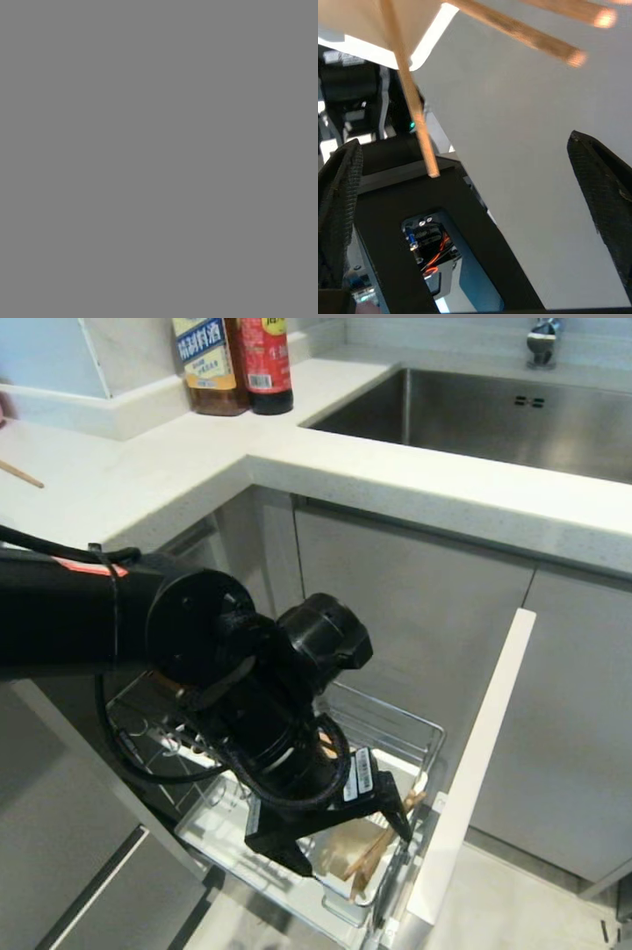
distance the surface at column 439, row 22 and the surface at column 364, row 25
A) 4.3 cm
B) 15.6 cm
C) 8.2 cm

A)

distance the surface at column 392, row 43 and the surface at column 512, row 264
A) 51.8 cm
B) 109.7 cm
C) 24.4 cm

C)

If I'm looking through this camera, how far away is the surface at column 512, row 264?
A) 21.2 cm
B) 15.0 cm
C) 30.0 cm

C)

Let me know the depth of the surface at column 392, row 43.
A) 15.6 cm
B) 9.0 cm

A)

What distance is the surface at column 364, row 25 from the camera at?
A) 102.5 cm
B) 27.8 cm
C) 14.5 cm
D) 53.4 cm

C)

What's the depth of the surface at column 439, row 22 in this frame?
A) 16.4 cm
B) 31.8 cm

A)

